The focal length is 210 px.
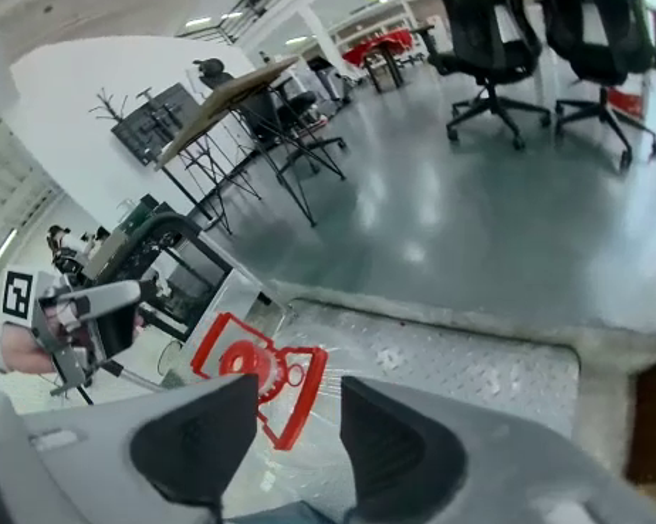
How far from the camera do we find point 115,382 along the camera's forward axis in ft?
4.153

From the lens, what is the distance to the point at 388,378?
0.599m

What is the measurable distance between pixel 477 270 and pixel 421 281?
0.173 metres

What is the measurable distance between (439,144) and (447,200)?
554mm

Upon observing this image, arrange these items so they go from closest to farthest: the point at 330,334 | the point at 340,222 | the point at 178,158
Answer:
the point at 330,334, the point at 340,222, the point at 178,158

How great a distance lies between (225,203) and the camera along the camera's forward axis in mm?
2336

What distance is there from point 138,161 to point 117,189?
18.42 inches

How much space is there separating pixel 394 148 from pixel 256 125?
1036mm

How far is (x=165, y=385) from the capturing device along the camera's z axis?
0.484 meters

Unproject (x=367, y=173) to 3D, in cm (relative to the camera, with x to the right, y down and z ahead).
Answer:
(23.6, -51.8, 122.4)

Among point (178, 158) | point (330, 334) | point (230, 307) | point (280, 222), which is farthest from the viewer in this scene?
point (178, 158)

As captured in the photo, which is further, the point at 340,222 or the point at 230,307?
the point at 340,222

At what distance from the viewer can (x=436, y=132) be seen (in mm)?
1211

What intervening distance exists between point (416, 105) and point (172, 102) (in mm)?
2968

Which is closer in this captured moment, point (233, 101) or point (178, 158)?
point (233, 101)

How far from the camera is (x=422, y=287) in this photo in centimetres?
62.9

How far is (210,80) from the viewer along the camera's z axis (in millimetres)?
1147

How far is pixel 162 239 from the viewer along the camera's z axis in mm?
786

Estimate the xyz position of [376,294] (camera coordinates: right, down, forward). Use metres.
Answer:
(0.159, 0.104, 0.685)

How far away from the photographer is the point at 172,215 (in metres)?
0.538

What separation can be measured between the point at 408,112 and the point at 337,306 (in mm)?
1819

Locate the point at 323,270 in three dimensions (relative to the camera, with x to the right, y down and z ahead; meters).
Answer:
(-0.019, 0.034, 0.863)

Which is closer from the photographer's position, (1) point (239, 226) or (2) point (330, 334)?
(2) point (330, 334)
